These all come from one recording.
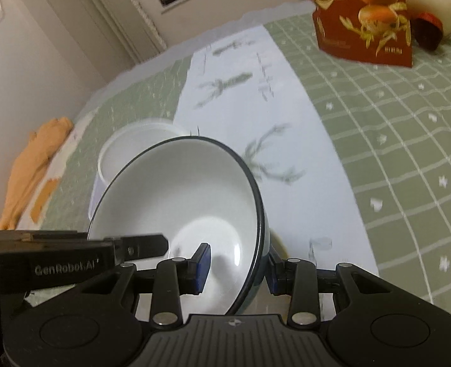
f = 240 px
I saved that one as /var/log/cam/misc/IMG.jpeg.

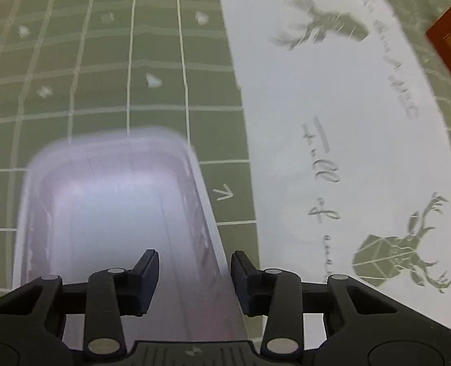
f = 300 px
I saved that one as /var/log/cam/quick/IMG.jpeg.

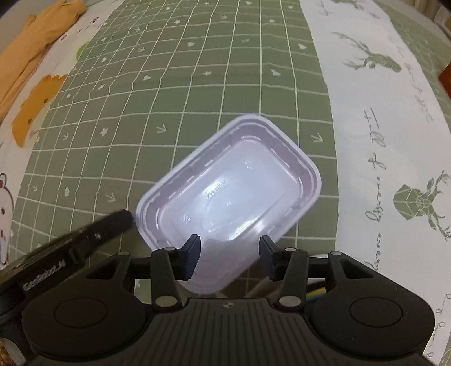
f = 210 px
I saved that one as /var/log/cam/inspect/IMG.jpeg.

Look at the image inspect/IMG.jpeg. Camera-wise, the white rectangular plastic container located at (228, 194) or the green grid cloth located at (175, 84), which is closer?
the white rectangular plastic container
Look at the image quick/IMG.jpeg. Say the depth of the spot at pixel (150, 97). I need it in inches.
~10.1in
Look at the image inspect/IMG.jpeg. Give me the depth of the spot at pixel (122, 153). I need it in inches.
~10.1in
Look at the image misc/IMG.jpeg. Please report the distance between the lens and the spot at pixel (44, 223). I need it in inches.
~22.8in
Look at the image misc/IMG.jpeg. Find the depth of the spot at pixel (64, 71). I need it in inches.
~52.1in
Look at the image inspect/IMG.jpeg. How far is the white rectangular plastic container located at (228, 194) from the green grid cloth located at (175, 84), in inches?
~7.8in
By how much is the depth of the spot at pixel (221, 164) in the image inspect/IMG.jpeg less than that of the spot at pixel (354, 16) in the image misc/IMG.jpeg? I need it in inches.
5.0in
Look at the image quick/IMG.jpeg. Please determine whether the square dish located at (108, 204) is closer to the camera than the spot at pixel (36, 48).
yes
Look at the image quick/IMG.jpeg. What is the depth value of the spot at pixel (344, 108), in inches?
~11.7in
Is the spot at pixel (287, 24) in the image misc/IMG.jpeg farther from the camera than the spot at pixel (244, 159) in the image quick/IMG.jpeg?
yes
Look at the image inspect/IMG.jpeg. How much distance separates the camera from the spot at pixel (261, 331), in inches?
~1.8in
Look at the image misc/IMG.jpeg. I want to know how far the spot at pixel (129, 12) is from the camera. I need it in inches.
~63.7in
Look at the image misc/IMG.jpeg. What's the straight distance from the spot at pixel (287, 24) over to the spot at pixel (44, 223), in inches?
~41.3in
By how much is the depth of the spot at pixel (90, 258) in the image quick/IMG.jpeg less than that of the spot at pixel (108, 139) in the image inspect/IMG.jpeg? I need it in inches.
3.3in
